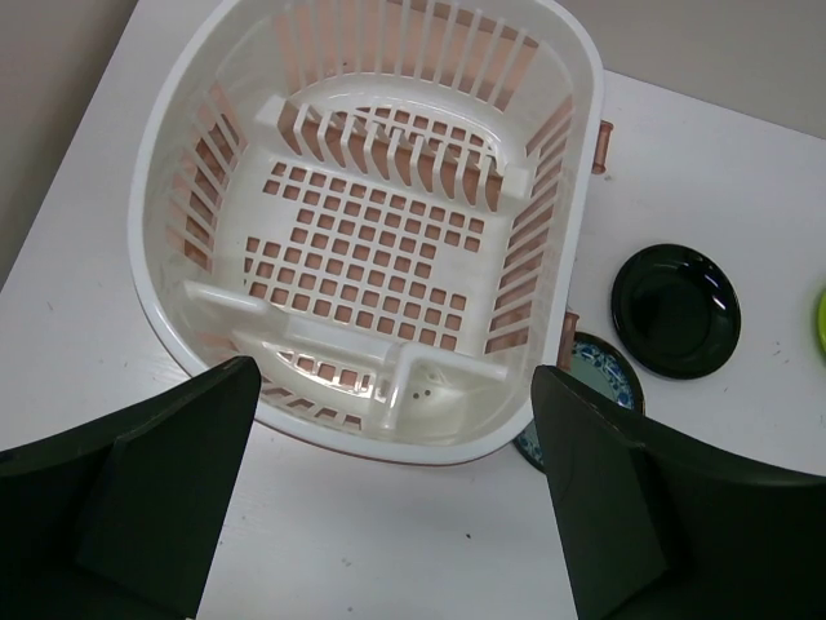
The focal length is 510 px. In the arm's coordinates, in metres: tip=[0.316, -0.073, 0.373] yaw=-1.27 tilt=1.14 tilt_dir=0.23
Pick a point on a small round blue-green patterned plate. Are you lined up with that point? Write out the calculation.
Small round blue-green patterned plate: pixel (600, 367)
Spot straight below the gripper: (354, 418)
Error right in the image ≈ 0.258 m
Error up in the image ≈ 0.058 m
Image right, in the arm's axes = (cos(yaw), sin(yaw)) = (cos(-1.27), sin(-1.27)) = (0.296, -0.955)
Image up, in the arm's axes = (-sin(yaw), cos(yaw)) = (0.955, 0.296)
Move = error right · image right + error up · image up = 0.258 · (0.296, -0.955) + 0.058 · (0.955, 0.296) = (0.132, -0.229) m
New position = tip + move = (0.316, -0.073) + (0.132, -0.229) = (0.448, -0.302) m
Distance to move = √(0.132² + (-0.229)²) = 0.264 m
Lined up (within 0.02 m)? 0.264 ≥ 0.02, so no
